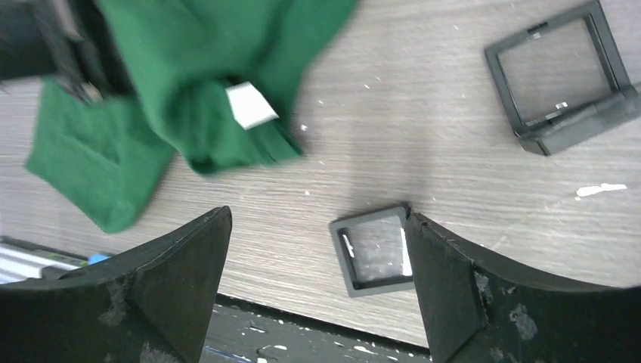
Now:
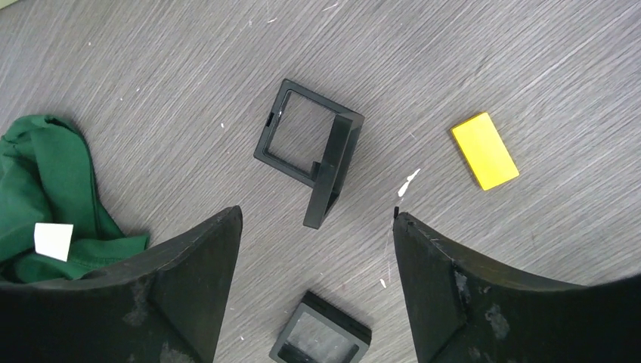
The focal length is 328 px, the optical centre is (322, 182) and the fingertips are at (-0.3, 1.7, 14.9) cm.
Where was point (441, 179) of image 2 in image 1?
[636, 211]
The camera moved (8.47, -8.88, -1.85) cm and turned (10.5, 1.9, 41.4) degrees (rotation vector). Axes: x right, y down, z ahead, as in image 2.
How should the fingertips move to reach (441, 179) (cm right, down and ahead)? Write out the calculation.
In image 1: (636, 211)
Lens distortion: small
With the camera's turn undone = (636, 211) rotated by (-10.5, -1.9, -41.4) degrees = (573, 63)
Parallax in x = 573 - 441 = 132 px
Pixels from centre = 573 - 322 = 251 px
Depth = (focal length · move right - pixels from centre · move ahead) / parallax = (328 · 8.47 - 251 · (-1.85)) / 132 = (2778.16 - (-464.35)) / 132 = 3242.51 / 132 = 24.6 cm
Right of the camera = (x - centre x) · depth / focal length = (441 - 322) · 24.6 / 328 = 8.9 cm
Down from the camera = (y - centre y) · depth / focal length = (179 - 182) · 24.6 / 328 = -0.2 cm
Offset = (right, down, depth) - fingertips = (8.9, -0.2, 24.6) - (-0.3, 1.7, 14.9) = (9.2, -1.9, 9.7) cm
Between the fingers? no
